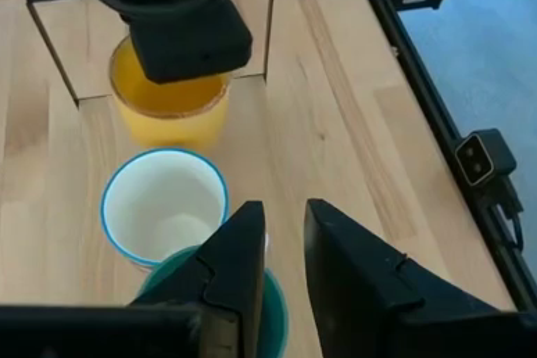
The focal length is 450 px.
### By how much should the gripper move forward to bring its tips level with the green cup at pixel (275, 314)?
112 millimetres

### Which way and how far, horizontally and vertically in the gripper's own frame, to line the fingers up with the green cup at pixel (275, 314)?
right by 8 millimetres / down by 124 millimetres

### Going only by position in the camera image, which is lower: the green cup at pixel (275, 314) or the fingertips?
the green cup at pixel (275, 314)

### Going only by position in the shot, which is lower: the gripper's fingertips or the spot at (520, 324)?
the spot at (520, 324)

